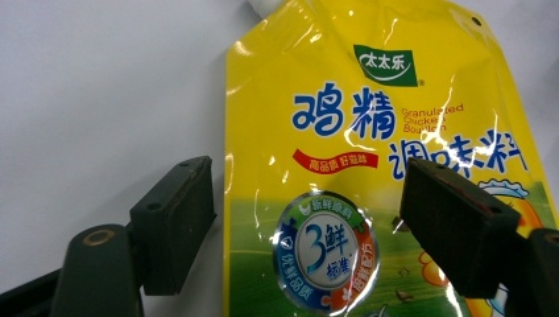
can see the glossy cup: No.
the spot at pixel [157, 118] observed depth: 11.3 centimetres.
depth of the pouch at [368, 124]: 12.2 centimetres.
